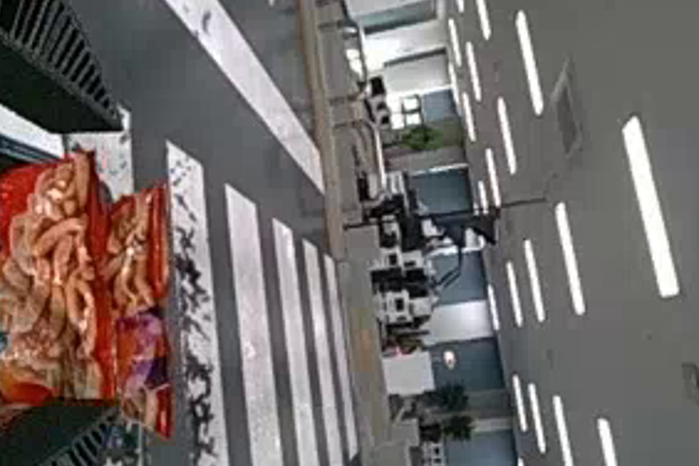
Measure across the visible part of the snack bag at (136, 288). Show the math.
True size ≈ 15.8 cm
Edge pixels: (134, 195), (139, 423)
Size in pixels = √((139 - 134)² + (423 - 195)²) = 228 px
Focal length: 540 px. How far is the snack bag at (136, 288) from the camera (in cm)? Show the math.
Distance from the camera = focal length × true size / size in pixels = 540 × 15.8 / 228 = 37.4 cm
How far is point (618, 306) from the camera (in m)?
4.692
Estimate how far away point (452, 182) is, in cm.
1368.3
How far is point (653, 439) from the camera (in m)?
4.334
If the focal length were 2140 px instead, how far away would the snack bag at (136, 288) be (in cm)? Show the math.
Distance from the camera = focal length × true size / size in pixels = 2140 × 15.8 / 228 = 148.3 cm
